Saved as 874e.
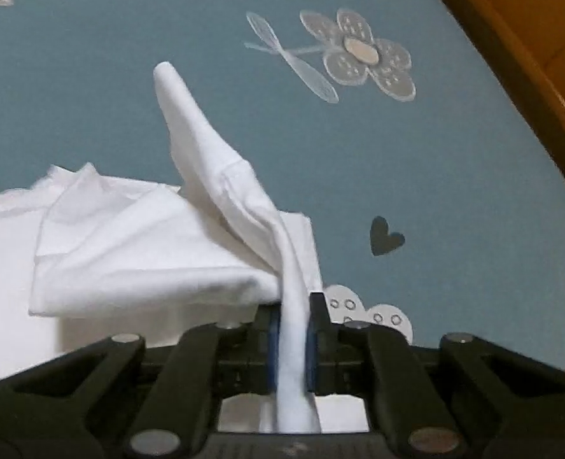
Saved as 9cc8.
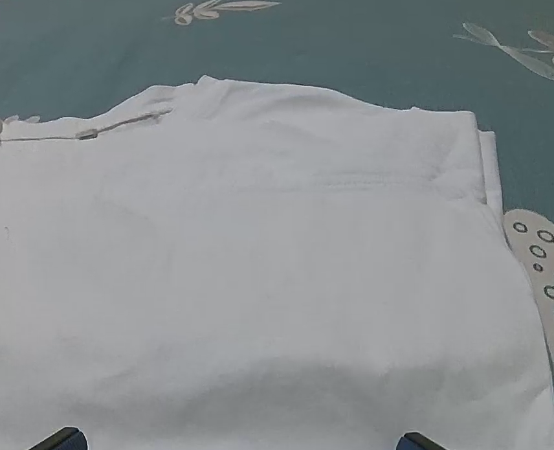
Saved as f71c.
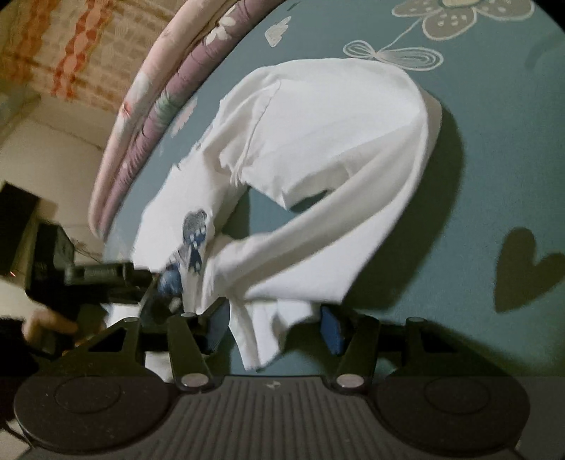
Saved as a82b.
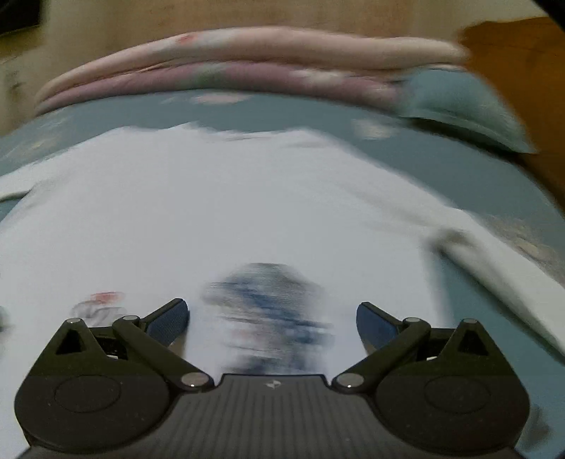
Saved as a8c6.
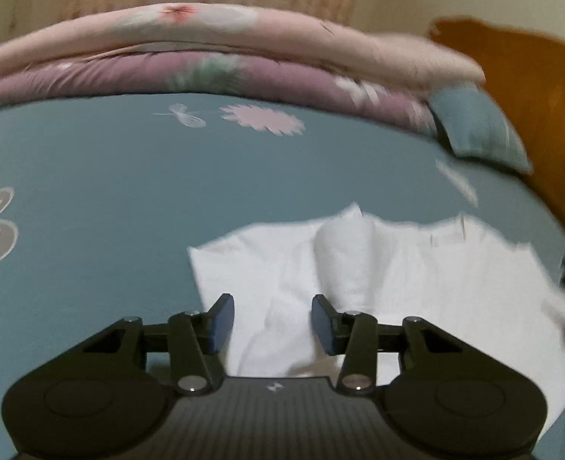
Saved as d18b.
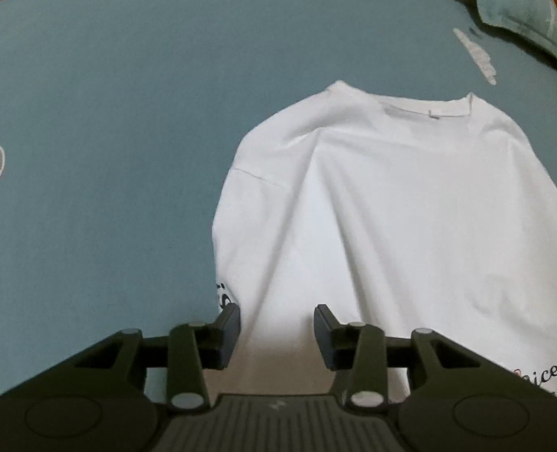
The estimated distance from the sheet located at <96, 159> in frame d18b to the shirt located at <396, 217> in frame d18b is 0.25 m.
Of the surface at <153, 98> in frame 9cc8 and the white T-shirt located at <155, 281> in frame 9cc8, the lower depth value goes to the white T-shirt located at <155, 281> in frame 9cc8.
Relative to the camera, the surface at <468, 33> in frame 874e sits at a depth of 0.75 m.
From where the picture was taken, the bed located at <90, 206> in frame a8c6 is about 0.21 m away.
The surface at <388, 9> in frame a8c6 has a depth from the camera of 1.58 m.
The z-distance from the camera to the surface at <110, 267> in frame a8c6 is 0.17 m.
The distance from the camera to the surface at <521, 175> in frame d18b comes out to 0.31 m.
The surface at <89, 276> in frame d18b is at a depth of 0.19 m.
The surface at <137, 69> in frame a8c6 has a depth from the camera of 0.46 m.
